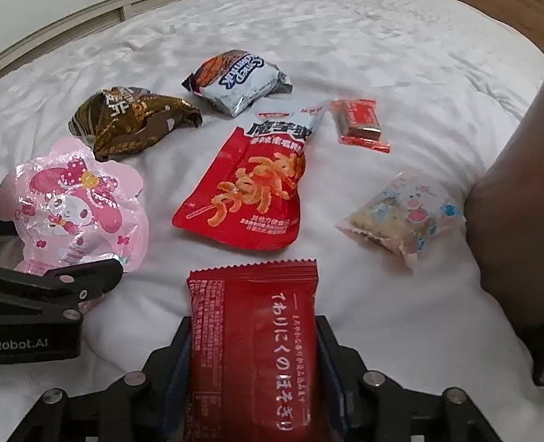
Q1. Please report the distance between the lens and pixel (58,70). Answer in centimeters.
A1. 30.7

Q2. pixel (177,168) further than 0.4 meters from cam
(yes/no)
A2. No

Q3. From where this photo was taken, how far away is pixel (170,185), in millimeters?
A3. 155

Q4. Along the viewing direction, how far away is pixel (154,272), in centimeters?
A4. 11.9

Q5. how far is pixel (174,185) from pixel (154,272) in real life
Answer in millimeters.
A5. 56

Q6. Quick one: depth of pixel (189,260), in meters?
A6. 0.122

